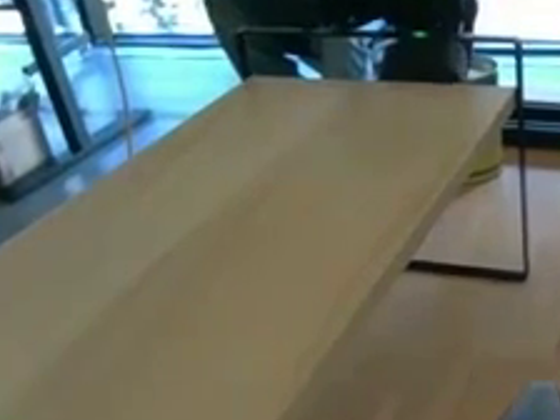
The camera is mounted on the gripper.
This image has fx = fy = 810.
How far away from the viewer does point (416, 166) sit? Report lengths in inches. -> Close to 17.1 in.
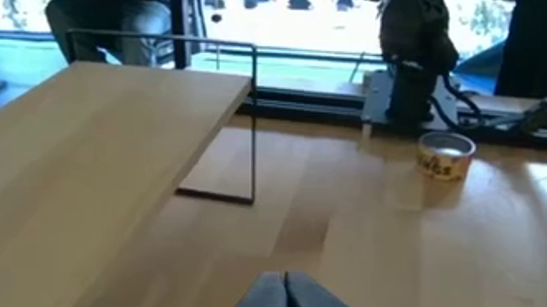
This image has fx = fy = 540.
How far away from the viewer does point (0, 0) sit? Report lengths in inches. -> Close to 133.9 in.
